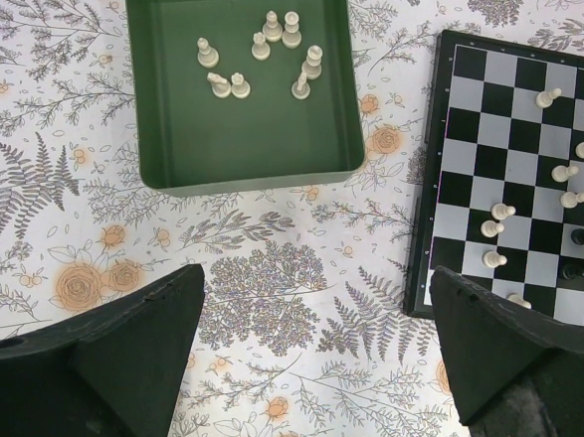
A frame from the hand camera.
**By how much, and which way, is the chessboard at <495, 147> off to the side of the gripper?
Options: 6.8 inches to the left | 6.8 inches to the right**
6.8 inches to the right

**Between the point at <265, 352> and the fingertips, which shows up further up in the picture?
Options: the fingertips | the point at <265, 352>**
the fingertips

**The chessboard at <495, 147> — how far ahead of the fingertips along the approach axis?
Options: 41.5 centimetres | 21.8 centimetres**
21.8 centimetres

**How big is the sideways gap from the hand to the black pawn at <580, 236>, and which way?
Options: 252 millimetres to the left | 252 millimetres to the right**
252 millimetres to the right

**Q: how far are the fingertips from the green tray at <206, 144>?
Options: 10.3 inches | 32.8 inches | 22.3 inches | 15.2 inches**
10.3 inches

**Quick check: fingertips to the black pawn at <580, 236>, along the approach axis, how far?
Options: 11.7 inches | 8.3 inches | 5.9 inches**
5.9 inches

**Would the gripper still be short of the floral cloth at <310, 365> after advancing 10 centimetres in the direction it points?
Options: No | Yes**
No

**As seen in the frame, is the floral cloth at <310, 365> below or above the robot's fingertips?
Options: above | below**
below

